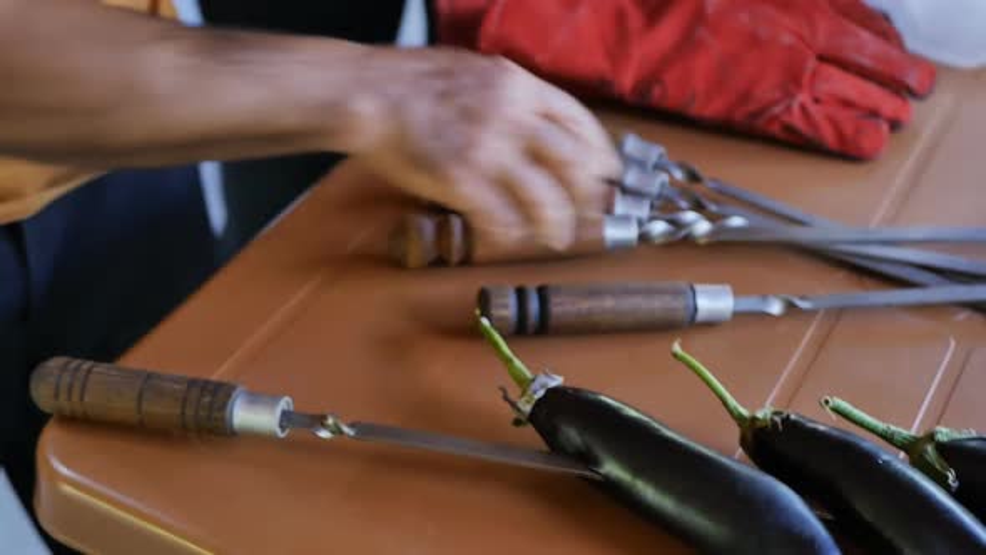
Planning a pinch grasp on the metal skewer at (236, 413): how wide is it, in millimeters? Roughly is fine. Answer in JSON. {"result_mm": 24}
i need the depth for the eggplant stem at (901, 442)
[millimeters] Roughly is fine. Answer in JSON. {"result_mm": 769}
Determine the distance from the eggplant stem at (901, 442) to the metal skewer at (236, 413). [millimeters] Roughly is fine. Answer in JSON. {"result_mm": 346}
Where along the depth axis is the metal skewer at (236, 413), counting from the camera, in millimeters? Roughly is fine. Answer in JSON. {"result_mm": 788}
